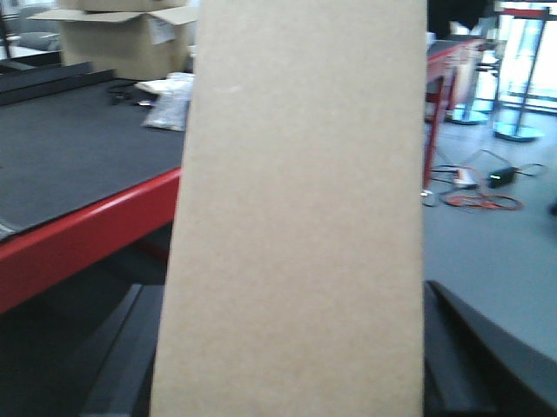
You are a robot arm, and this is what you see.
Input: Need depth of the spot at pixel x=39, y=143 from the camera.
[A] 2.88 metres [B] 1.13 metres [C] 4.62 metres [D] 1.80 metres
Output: B
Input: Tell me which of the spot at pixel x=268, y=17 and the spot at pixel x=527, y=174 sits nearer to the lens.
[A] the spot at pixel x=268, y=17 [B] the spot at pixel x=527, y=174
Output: A
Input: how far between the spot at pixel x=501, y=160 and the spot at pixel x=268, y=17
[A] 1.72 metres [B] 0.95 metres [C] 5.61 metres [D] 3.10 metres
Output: D
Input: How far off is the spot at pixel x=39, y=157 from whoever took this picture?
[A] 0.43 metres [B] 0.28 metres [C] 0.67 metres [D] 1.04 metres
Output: D
